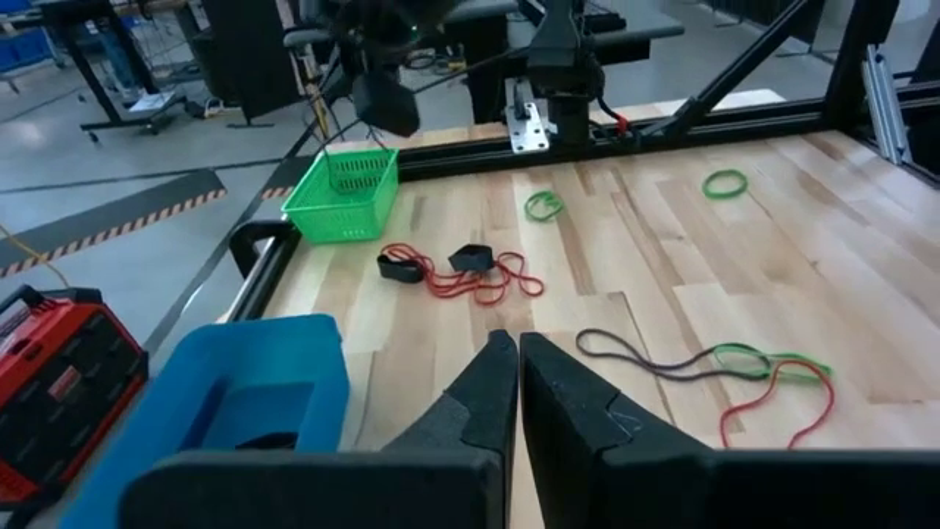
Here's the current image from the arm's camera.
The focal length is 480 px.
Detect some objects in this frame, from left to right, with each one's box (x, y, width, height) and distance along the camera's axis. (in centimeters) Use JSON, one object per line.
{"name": "red black power station", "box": [0, 285, 148, 225], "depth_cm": 133.6}
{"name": "blue plastic bin", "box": [12, 29, 39, 37], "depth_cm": 473.4}
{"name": "blue plastic bin", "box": [60, 314, 290, 215], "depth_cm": 39.8}
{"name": "green plastic basket", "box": [282, 150, 116, 94], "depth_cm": 66.5}
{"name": "black velcro strap", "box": [377, 254, 47, 30], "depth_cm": 49.1}
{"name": "red cord", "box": [382, 242, 163, 64], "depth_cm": 48.4}
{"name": "black velcro strap", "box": [448, 244, 47, 29], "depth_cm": 48.2}
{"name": "green cord", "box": [524, 191, 40, 31], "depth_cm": 58.0}
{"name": "black cord", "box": [576, 328, 197, 54], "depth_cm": 36.7}
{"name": "green cord", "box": [714, 344, 120, 38], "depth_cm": 35.0}

